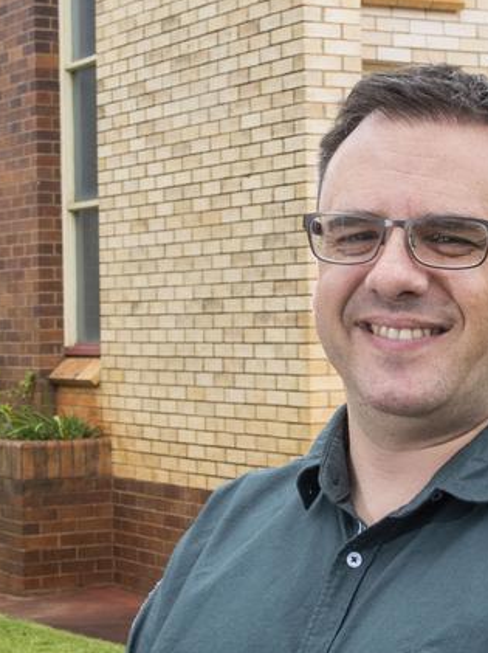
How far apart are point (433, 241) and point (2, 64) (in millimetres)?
12619

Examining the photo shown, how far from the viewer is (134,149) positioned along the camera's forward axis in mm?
12747

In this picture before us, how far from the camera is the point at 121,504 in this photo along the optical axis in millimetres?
12978

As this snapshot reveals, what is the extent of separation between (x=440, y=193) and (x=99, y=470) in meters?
10.9

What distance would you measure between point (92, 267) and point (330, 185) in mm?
11568

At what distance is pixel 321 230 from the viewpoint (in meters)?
2.40

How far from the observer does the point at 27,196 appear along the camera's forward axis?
1410 centimetres

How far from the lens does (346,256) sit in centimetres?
237

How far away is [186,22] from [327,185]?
32.4 ft

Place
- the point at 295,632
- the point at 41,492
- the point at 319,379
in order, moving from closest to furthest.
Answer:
1. the point at 295,632
2. the point at 319,379
3. the point at 41,492

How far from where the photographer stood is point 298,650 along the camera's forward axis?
84.8 inches

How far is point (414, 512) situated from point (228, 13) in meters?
9.71

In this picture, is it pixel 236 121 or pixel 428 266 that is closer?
pixel 428 266

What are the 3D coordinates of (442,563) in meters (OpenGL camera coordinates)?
(0.23, -0.28, -2.08)

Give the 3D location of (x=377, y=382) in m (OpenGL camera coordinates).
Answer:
(0.17, -0.07, -2.25)

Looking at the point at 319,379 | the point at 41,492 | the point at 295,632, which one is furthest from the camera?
the point at 41,492

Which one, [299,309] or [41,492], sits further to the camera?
[41,492]

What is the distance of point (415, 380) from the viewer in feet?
7.32

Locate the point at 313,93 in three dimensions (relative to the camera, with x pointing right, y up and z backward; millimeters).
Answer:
(413, 1363, -10786)

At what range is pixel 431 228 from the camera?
2.27m

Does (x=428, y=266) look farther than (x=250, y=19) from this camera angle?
No

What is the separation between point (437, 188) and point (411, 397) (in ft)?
0.86

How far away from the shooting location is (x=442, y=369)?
7.31ft
